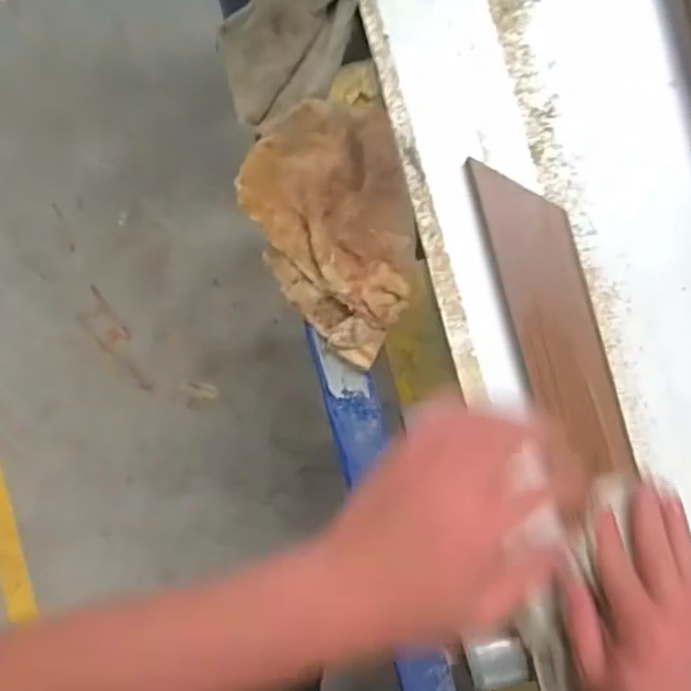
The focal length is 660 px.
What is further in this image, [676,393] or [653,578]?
[676,393]

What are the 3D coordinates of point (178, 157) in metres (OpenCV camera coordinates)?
(-0.309, -0.349, 1.230)

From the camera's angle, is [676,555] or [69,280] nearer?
[676,555]

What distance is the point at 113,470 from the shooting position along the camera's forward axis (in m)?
1.234

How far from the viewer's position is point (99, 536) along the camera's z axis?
4.003 feet

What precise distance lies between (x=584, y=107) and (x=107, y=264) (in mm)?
985

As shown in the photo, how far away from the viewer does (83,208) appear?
4.024 feet

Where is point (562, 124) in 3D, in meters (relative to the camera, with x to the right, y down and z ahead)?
(0.157, -0.159, 0.476)

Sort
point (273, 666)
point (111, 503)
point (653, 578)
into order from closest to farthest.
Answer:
point (273, 666), point (653, 578), point (111, 503)

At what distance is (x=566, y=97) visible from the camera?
476 mm

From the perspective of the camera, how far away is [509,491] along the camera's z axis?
1.092 feet

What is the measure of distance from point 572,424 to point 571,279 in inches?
3.95

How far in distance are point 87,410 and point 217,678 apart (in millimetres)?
1038

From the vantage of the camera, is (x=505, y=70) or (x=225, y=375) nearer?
(x=505, y=70)

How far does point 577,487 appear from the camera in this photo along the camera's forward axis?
0.453 m

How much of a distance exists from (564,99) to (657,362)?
0.658 feet

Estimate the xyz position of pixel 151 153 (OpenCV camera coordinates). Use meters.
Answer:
(-0.361, -0.357, 1.230)

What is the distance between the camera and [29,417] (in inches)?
48.12

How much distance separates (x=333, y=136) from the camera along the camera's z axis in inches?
19.66

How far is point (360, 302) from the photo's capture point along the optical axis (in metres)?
0.482

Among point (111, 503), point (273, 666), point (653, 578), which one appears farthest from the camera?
point (111, 503)

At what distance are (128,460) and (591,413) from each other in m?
0.985

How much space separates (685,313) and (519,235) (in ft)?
0.437
